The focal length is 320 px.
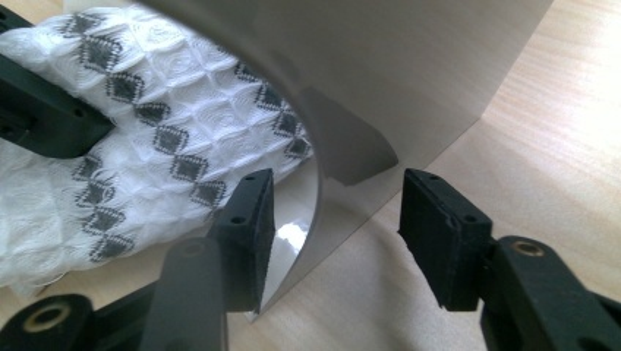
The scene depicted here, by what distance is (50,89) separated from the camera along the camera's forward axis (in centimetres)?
9.2

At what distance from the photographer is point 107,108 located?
99 millimetres

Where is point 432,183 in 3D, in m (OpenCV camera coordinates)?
(0.033, 0.002, 0.085)

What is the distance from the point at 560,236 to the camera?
0.394 ft

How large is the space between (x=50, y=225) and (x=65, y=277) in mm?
36

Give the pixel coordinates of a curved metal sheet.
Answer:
(410,81)

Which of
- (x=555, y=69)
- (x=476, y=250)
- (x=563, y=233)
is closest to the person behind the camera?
(x=476, y=250)

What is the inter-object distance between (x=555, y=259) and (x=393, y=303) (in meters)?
0.060

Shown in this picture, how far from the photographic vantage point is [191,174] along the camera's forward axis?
10.1cm

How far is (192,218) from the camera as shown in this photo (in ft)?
0.346

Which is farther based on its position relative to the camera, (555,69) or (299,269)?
(555,69)

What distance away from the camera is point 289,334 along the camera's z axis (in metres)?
0.104

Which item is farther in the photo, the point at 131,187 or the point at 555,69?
the point at 555,69

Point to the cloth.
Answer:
(148, 132)

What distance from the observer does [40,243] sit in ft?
0.296

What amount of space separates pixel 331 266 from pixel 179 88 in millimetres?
79

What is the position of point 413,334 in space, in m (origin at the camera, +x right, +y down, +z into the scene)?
(0.034, 0.052, 0.103)

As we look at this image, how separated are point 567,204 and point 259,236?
12.7 centimetres

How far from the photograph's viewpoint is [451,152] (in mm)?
142
